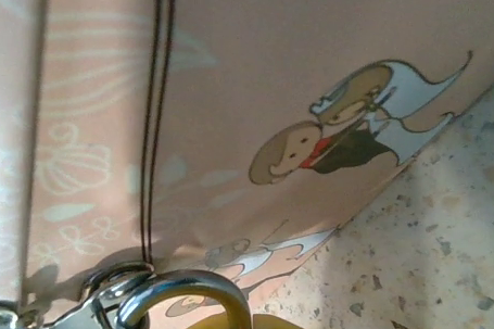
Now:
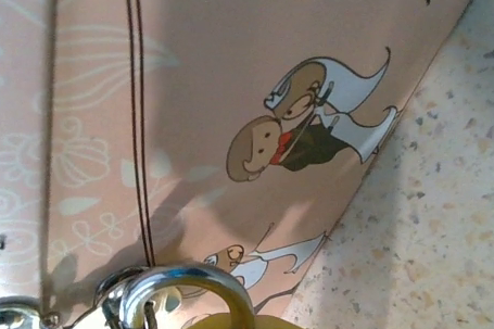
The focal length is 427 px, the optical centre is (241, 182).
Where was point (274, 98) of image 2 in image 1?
moved
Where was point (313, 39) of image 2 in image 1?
moved
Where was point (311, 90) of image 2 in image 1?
moved
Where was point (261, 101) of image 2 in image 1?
moved
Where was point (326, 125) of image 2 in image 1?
moved
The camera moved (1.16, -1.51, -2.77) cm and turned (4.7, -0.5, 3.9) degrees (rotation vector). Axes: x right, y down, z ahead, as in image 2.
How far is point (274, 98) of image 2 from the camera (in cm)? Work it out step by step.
Same point in image 1: it moved, so can't triangulate
Depth ≈ 6.6 cm
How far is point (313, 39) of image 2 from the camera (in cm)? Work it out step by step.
Same point in image 1: it moved, so can't triangulate
Depth ≈ 6.3 cm
